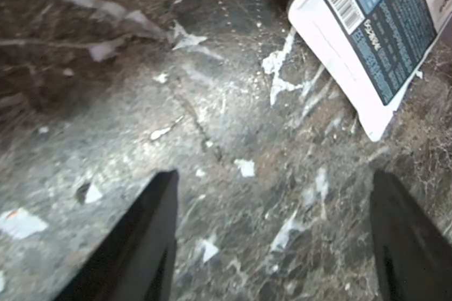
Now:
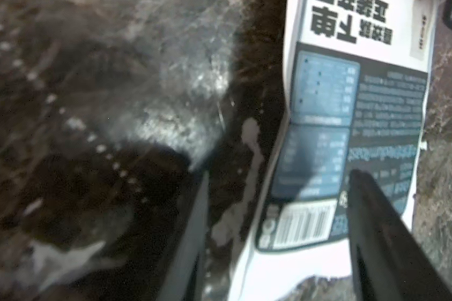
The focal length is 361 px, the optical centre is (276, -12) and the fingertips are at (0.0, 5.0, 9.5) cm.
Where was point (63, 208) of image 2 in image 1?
[190, 9]
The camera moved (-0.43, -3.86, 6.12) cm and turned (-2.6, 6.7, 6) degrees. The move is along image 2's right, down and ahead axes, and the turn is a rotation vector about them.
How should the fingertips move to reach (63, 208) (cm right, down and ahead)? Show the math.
Match in image 1: (190, 9)
Lens distortion: small
With the camera's turn undone = (190, 9) rotated by (2.6, -6.7, -6) degrees = (146, 4)
Parallax in y = 4 - 208 = -204 px
Pixels from centre = 4 - (-12) = 16 px
Depth = (focal length · move down - pixels from centre · move ahead) / parallax = (361 · (-3.86) - 16 · 6.12) / (-204) = (-1393.46 - 97.92) / (-204) = -1491.38 / (-204) = 7.3 cm
Right of the camera ≈ -4.3 cm
Down from the camera ≈ 4.2 cm
From the fingertips = (right, down, depth) - fingertips = (-4.3, 4.2, 7.3) - (0.0, 5.0, 9.5) = (-4.3, -0.8, -2.2) cm
Is that point where the fingertips would close? no
